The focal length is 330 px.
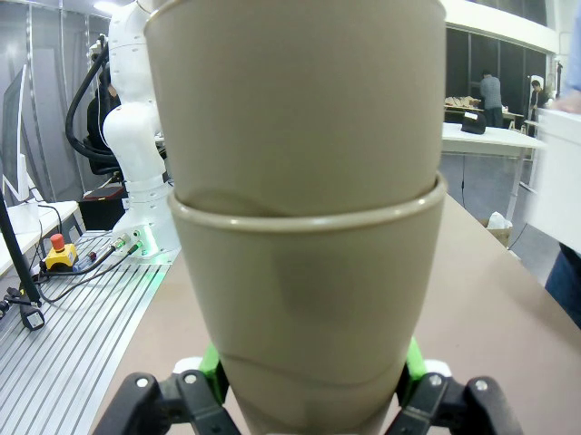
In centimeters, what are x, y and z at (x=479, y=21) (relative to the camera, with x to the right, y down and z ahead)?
(317.0, -345.8, 408.2)

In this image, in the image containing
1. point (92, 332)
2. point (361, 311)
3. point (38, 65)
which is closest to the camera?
point (361, 311)

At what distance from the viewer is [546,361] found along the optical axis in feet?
0.906

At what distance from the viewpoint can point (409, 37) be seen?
1.91 inches

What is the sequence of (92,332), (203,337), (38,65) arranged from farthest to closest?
(38,65) > (92,332) > (203,337)

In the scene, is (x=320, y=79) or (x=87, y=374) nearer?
(x=320, y=79)

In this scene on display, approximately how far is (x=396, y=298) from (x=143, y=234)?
812 mm

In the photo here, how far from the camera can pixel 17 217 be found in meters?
0.713

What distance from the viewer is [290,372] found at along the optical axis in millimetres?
80

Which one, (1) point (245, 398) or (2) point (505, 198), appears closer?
(1) point (245, 398)

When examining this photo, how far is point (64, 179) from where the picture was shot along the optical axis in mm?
3347

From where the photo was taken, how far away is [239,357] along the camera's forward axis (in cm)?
8.3

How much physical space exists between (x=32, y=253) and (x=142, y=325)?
71.1 cm

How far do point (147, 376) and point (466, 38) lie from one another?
610.3 centimetres

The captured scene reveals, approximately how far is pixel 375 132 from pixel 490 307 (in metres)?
0.433

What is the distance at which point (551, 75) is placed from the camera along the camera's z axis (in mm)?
4084

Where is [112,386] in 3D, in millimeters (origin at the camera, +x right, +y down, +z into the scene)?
(-201, 179, 297)

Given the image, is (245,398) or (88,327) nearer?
(245,398)

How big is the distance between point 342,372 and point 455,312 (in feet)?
1.212

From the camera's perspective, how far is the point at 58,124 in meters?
3.086

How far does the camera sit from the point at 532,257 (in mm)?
2016

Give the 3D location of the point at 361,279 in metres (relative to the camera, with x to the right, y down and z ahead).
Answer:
(0.014, 0.011, 0.065)

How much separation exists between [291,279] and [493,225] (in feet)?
8.046
